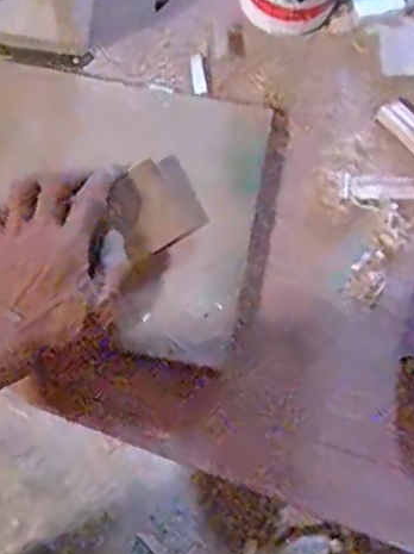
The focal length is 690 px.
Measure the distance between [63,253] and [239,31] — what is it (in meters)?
0.259

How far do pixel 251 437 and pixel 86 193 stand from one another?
0.691 ft

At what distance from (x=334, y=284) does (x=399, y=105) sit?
0.522 feet

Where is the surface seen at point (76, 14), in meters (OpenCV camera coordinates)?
(-0.108, -0.218, 0.564)

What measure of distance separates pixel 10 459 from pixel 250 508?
1.383 feet

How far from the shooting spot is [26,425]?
1.200 meters

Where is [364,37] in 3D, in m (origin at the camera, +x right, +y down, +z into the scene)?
(0.131, -0.199, 0.579)

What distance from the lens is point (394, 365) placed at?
511 mm

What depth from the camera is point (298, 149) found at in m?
0.551

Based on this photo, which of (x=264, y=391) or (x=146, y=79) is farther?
(x=146, y=79)

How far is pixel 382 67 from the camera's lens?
1.868ft

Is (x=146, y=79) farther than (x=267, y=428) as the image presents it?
Yes

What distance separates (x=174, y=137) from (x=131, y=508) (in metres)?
0.799

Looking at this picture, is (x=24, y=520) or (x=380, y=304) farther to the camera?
(x=24, y=520)

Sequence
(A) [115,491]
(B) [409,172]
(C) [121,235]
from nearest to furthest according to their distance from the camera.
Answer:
(C) [121,235] → (B) [409,172] → (A) [115,491]

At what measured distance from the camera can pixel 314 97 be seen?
0.565 meters

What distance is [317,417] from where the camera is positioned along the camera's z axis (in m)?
0.506

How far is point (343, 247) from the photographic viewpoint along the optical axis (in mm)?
536

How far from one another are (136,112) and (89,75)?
54 mm

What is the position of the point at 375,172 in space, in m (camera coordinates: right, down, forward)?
(0.133, -0.083, 0.553)

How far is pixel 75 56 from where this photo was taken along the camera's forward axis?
1.836 ft

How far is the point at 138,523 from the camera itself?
116.0cm

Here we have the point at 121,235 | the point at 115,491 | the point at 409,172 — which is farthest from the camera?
the point at 115,491
